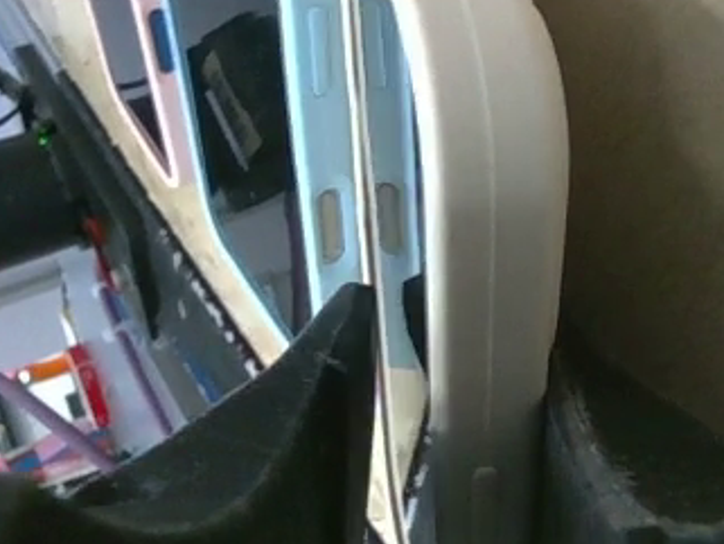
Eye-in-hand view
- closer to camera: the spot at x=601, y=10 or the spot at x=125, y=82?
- the spot at x=601, y=10
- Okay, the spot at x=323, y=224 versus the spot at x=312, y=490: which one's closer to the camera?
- the spot at x=312, y=490
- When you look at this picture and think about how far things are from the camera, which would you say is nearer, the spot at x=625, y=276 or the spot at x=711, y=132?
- the spot at x=711, y=132
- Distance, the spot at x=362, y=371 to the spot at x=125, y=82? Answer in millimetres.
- about 233 millimeters
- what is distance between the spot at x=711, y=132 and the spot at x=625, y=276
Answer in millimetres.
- about 29 millimeters
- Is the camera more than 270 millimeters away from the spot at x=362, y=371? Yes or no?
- no
